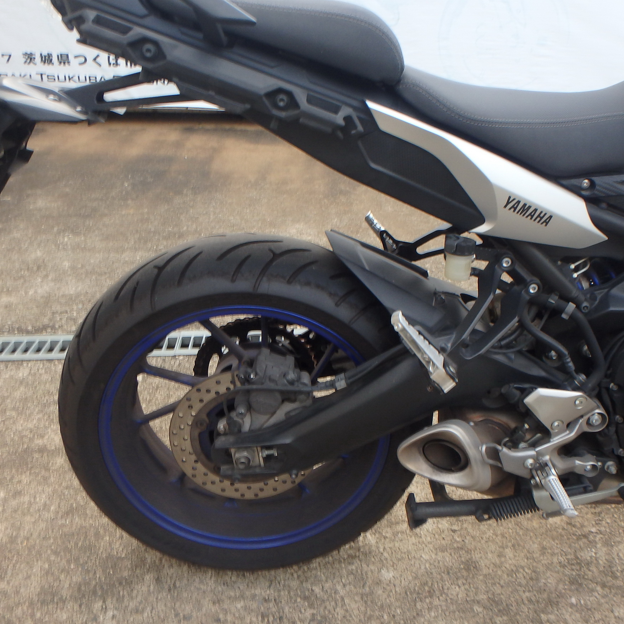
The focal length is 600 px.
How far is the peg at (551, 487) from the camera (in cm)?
86.7
